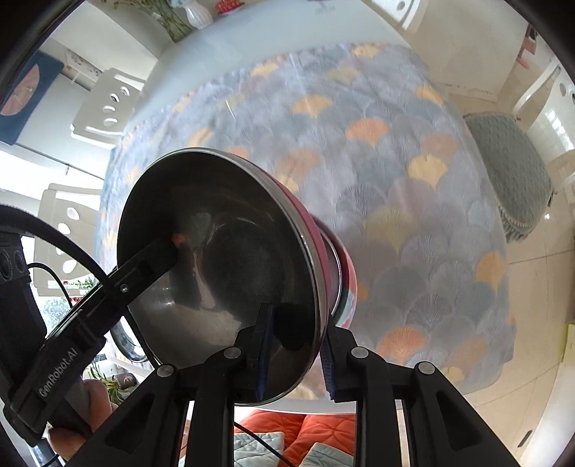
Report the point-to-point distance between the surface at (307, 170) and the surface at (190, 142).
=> Estimated: 0.226 metres.
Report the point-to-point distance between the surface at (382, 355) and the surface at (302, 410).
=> Estimated: 0.128 metres.
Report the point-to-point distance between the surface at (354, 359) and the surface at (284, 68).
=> Estimated: 0.435 metres.
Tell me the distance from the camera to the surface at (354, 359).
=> It's about 0.070 metres away.
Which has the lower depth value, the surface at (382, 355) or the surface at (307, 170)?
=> The surface at (382, 355) is closer to the camera.
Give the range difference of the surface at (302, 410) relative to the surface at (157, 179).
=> Roughly 0.144 metres farther from the camera.
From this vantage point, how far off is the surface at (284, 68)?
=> Estimated at 0.292 metres.
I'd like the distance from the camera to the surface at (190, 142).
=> That's 0.326 metres.
